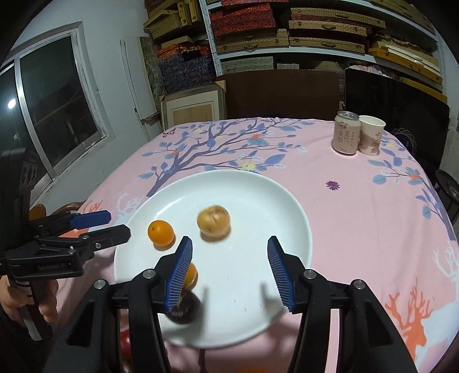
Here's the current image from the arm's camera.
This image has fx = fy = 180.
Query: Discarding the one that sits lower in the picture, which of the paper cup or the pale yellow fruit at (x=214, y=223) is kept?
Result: the paper cup
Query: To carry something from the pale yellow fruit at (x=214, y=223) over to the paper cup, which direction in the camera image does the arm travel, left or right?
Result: right
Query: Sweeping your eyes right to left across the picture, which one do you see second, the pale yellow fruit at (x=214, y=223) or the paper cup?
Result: the pale yellow fruit
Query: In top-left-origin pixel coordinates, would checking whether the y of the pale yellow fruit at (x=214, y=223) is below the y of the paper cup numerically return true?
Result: no
